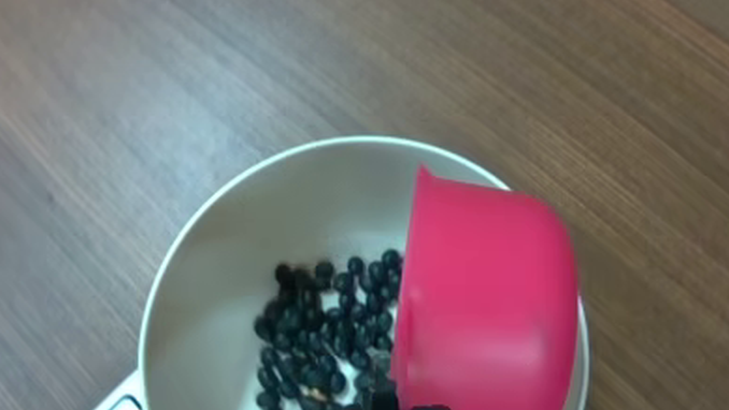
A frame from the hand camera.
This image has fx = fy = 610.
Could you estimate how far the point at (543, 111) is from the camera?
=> 382 millimetres.
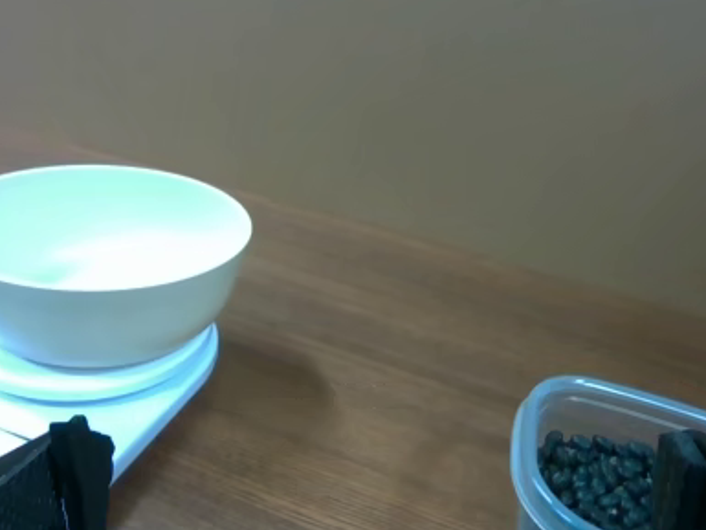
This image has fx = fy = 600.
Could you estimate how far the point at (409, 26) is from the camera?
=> 562 millimetres.
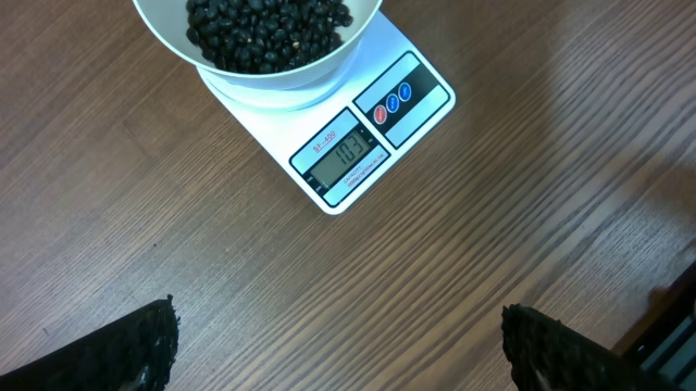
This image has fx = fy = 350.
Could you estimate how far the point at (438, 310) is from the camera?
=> 306 millimetres.
